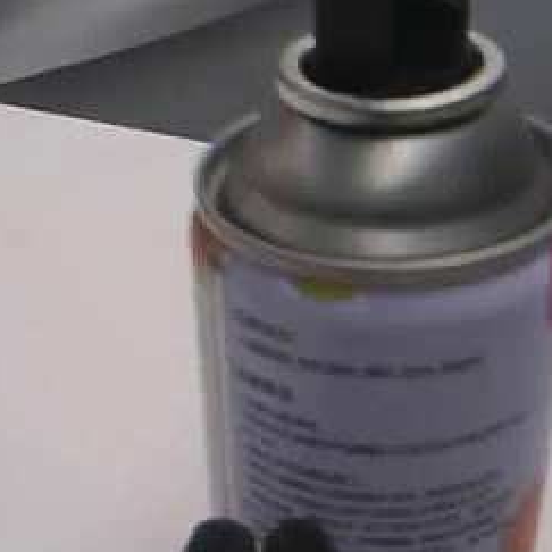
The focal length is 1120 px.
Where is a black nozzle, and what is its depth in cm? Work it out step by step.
Pixel: (391, 5)
Edges: (313, 27), (468, 16)
Size in pixels = sqrt((468 - 313)^2 + (27 - 16)^2) = 155 px
Actual size: about 2.0 cm
Distance from the camera = focal length * actual size / size in pixels = 1120 * 2.0 / 155 = 14.5 cm
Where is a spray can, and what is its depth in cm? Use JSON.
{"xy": [391, 221], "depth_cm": 14.6}
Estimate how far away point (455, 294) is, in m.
0.146
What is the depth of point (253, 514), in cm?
17.8
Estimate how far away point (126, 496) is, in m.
0.296
